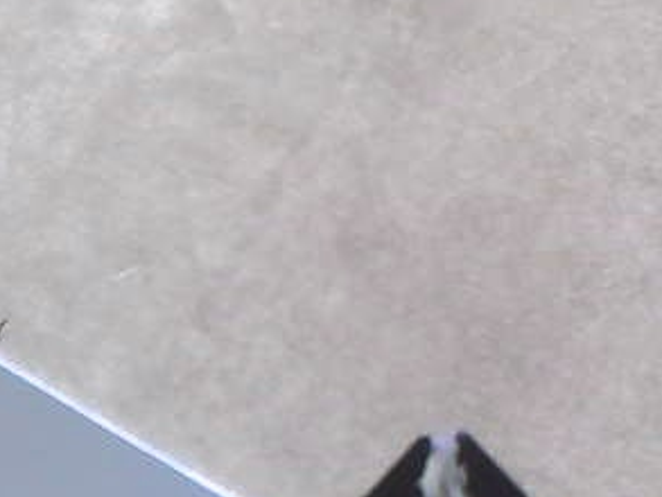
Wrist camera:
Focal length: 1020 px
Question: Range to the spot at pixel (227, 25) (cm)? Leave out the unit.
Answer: 35.0

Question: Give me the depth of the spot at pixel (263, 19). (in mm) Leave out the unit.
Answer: 344

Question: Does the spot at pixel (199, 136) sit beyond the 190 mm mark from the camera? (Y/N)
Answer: Y

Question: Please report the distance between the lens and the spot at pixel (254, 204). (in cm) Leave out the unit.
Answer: 32.2

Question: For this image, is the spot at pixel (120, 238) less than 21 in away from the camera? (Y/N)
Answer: Y

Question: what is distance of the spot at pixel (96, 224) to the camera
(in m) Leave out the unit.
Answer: 0.349

